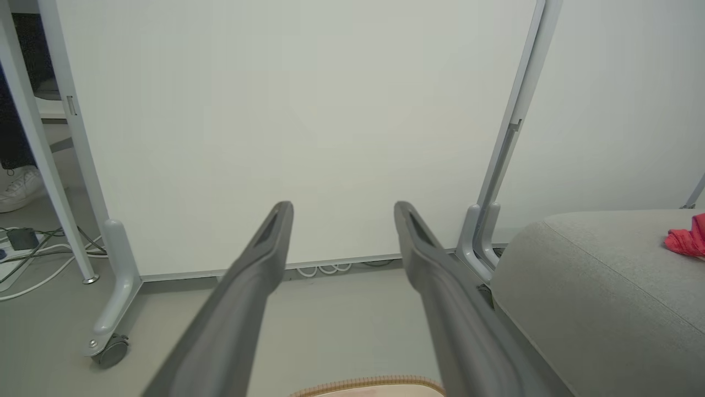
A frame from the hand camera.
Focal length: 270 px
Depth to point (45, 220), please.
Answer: 37.3 inches.
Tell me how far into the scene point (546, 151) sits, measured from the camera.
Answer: 31.7 inches.
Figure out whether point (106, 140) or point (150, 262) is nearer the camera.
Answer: Point (106, 140).
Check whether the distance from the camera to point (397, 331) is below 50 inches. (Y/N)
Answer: Y.
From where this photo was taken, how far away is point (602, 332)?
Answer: 15.9 inches.
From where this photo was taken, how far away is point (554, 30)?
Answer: 25.6 inches.
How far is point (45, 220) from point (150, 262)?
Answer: 27.8 inches.
